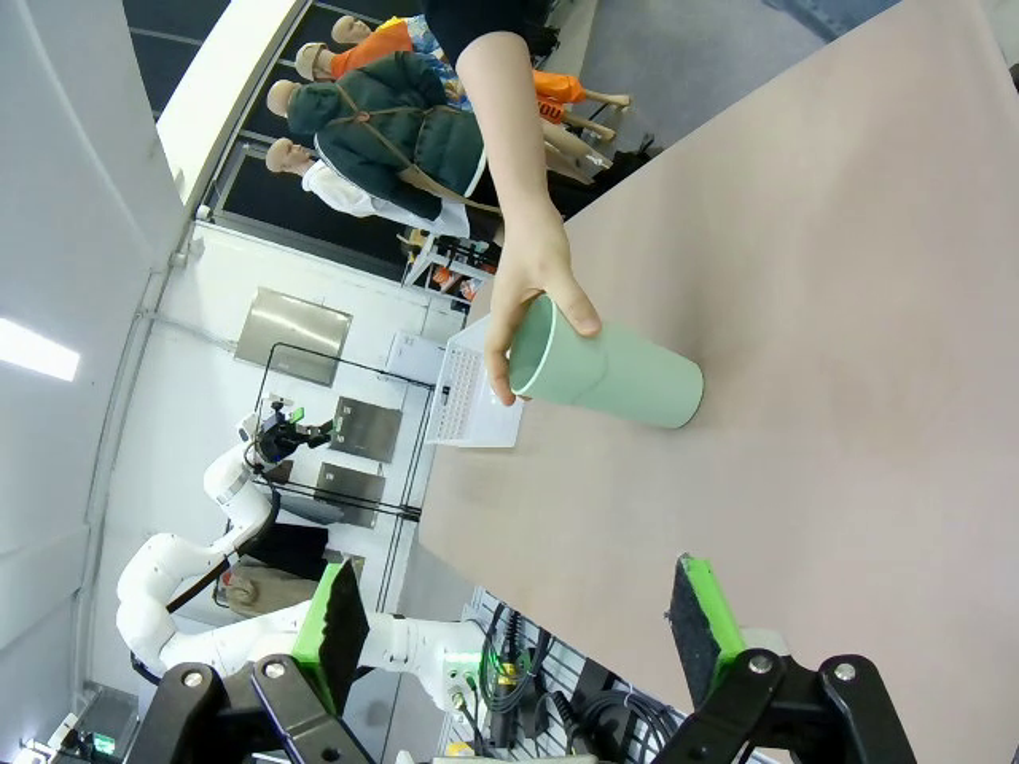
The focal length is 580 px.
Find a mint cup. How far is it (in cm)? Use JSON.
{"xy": [613, 373], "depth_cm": 45.6}
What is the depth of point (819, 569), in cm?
33.7
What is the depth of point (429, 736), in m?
3.108
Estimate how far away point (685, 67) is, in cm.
238.0
